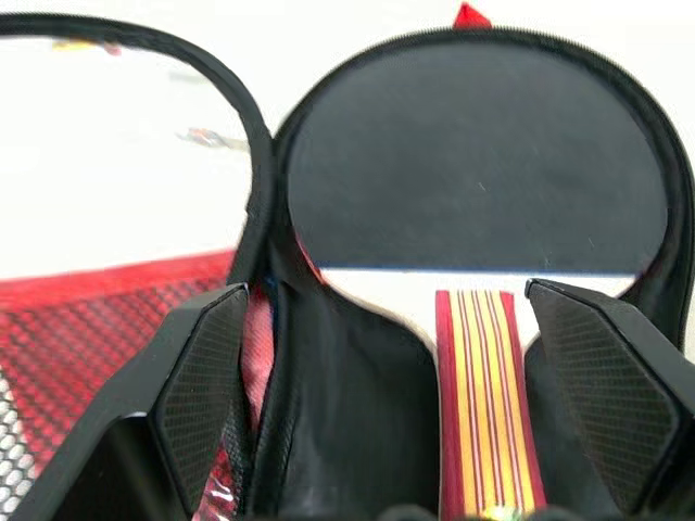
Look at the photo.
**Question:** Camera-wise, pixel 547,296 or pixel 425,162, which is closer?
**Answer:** pixel 547,296

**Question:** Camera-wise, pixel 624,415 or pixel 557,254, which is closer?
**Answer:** pixel 624,415

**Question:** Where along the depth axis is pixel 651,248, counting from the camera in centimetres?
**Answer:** 16.0

